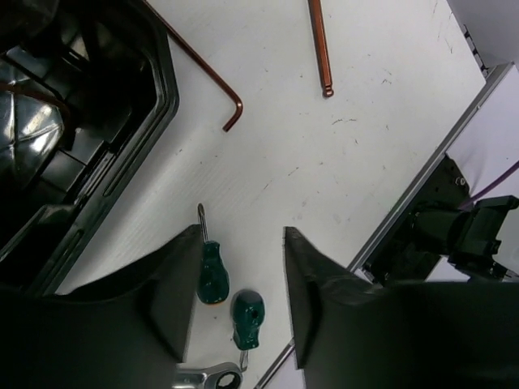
Right or left: which way to slide the gripper toward the green screwdriver near column 213, row 283? Tell me briefly.
Answer:
Left, that's it.
would 4in of forward travel leave the gripper short of the green screwdriver near column 213, row 283
Answer:
No.
